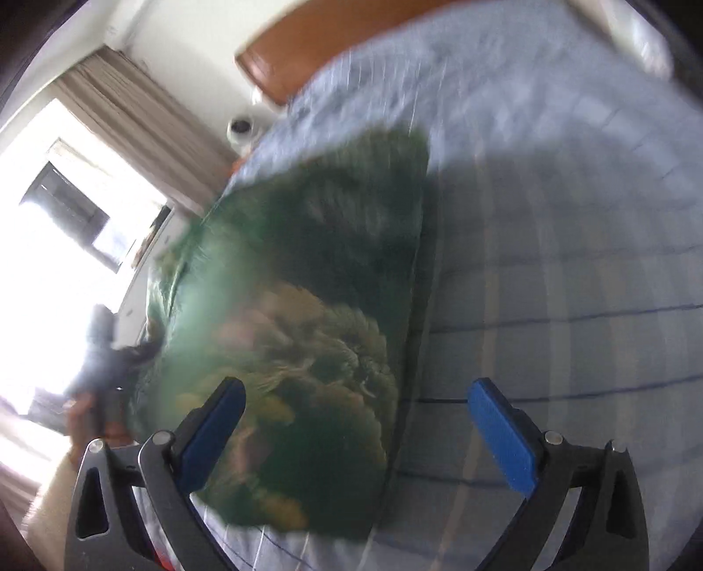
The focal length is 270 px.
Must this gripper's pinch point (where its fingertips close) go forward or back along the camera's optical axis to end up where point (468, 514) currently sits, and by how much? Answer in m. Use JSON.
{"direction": "back", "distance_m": 0.023}

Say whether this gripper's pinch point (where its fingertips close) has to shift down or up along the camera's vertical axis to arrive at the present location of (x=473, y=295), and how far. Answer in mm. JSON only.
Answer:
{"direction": "up", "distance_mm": 41}

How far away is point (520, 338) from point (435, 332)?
6.1cm

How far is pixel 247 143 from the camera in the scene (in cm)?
160.5

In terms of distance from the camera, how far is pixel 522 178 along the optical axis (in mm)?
203

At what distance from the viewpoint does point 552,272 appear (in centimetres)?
14.8

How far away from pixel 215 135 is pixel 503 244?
2469mm

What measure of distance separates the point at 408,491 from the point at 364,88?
1.06 m

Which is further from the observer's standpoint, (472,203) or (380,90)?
(380,90)

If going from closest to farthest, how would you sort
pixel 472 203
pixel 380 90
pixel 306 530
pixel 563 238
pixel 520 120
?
pixel 306 530 → pixel 563 238 → pixel 472 203 → pixel 520 120 → pixel 380 90

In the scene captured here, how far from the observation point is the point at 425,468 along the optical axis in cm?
13.5

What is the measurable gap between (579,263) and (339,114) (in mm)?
774

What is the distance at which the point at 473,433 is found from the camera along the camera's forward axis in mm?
134

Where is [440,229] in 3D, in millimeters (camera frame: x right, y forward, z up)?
(78, 230, 66)

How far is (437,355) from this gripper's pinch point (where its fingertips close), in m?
0.07

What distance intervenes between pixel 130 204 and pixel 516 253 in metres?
2.77

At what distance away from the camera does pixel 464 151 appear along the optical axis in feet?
0.94

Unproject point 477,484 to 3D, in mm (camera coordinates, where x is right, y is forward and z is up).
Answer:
(68, 114, -101)

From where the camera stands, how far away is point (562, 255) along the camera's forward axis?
0.15 meters

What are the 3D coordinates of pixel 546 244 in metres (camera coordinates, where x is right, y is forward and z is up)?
(0.142, 0.160, 0.042)

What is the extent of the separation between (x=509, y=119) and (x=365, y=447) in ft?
1.43

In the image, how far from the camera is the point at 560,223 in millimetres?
159

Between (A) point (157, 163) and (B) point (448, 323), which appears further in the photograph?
(A) point (157, 163)

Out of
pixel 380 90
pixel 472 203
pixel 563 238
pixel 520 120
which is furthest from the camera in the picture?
pixel 380 90

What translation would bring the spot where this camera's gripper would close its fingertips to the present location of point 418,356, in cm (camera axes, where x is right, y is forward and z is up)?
(4.3, 5.3, -0.1)

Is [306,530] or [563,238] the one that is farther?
[563,238]

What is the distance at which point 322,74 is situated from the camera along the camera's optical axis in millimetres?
1034
